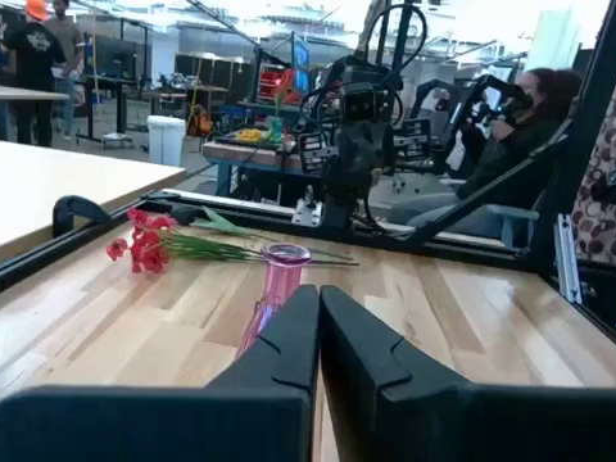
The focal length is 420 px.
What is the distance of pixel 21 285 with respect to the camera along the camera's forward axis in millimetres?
457

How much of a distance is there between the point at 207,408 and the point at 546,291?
76.2cm

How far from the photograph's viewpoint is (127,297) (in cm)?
47.0

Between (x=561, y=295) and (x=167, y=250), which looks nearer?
(x=167, y=250)

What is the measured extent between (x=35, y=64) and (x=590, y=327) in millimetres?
4219

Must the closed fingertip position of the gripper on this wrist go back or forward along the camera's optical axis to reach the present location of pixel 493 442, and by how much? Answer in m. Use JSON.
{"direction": "back", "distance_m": 0.073}

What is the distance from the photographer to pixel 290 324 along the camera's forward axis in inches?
3.19

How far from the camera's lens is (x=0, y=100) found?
8.619ft

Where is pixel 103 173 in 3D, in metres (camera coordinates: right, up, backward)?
(-0.516, 0.144, -1.014)

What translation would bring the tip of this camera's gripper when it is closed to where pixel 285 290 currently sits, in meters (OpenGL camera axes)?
(-0.018, -0.018, -0.157)

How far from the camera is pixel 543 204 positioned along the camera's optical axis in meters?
0.727

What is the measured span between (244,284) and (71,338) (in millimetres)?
220

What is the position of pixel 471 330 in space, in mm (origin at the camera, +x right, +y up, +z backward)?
(201, -123, -522)

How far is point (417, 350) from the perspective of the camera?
7.1 cm

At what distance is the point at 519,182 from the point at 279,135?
5.531ft

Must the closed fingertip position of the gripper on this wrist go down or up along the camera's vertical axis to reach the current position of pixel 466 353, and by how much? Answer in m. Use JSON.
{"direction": "down", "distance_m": 0.116}

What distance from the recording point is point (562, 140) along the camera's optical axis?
69.3cm

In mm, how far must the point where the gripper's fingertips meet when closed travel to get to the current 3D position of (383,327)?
31

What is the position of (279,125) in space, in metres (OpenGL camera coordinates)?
(-0.166, 0.594, -2.333)

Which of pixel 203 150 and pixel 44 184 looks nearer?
pixel 44 184

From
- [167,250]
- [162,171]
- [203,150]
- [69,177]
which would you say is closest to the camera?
[167,250]

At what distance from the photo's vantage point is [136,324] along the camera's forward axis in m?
0.422

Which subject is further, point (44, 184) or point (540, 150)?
point (44, 184)

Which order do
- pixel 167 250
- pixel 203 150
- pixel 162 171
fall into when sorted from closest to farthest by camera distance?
pixel 167 250 → pixel 162 171 → pixel 203 150

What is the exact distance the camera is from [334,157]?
2.075ft

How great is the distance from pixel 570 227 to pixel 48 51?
406.3 centimetres

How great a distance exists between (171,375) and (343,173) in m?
0.470
